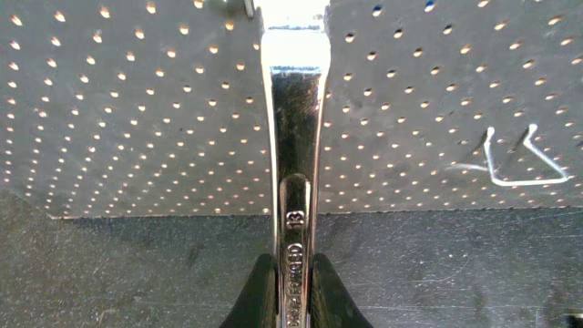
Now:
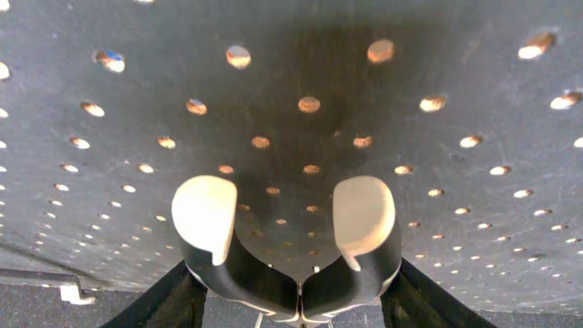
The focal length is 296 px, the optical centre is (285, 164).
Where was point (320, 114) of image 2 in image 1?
out of view
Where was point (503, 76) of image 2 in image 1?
out of view
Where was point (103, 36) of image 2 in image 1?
out of view
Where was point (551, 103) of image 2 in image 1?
out of view
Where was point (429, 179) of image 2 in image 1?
out of view
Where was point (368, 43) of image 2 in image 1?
out of view
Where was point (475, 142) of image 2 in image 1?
out of view
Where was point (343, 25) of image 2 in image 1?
out of view
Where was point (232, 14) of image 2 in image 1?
out of view
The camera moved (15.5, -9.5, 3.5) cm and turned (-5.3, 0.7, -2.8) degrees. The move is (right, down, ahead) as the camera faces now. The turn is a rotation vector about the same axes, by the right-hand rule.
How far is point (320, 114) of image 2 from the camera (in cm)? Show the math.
Same point in image 1: out of view, so can't triangulate
Depth by eye ≈ 6.8 cm
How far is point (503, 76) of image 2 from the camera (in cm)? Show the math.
Same point in image 1: out of view, so can't triangulate
Depth by eye ≈ 5.7 cm
